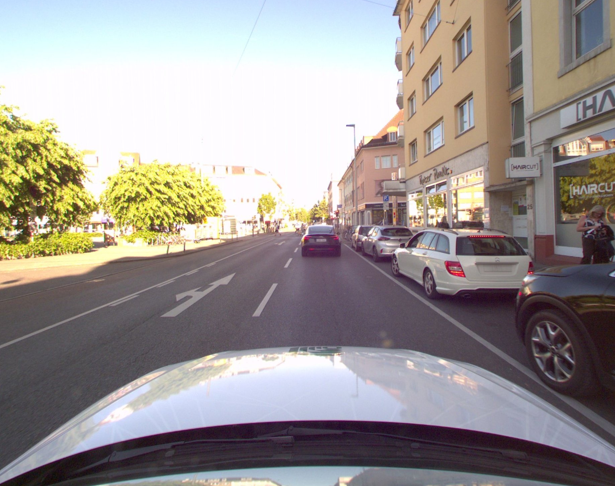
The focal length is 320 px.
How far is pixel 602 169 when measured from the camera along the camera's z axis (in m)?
9.64

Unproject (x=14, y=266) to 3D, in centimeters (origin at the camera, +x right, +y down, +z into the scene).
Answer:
(-1197, 93, 1348)

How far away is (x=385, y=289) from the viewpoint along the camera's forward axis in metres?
7.54

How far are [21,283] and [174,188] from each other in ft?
59.4

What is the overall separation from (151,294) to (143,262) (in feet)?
29.5

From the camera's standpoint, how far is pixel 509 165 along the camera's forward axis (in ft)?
30.9

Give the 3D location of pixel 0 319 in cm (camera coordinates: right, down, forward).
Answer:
(-558, 136, 605)

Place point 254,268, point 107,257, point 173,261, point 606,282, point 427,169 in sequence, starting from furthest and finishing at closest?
point 427,169 → point 107,257 → point 173,261 → point 254,268 → point 606,282

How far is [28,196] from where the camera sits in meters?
15.9

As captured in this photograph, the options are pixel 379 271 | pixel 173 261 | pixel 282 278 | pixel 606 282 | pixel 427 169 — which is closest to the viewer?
pixel 606 282

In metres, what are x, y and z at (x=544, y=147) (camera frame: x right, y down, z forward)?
(6.98, -2.78, 9.27)

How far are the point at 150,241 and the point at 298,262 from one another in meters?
17.1

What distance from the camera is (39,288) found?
945 cm

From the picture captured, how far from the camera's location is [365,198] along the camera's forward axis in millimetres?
42646

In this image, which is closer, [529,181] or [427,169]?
[529,181]

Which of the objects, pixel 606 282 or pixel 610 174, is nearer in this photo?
pixel 606 282

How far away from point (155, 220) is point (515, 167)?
2386 cm

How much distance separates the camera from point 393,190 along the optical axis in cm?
2352

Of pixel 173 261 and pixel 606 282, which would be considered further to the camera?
pixel 173 261

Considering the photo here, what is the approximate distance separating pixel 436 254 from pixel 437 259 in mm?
159

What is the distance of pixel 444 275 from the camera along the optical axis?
599 centimetres

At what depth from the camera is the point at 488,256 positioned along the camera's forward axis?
571 centimetres

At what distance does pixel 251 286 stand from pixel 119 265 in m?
9.28
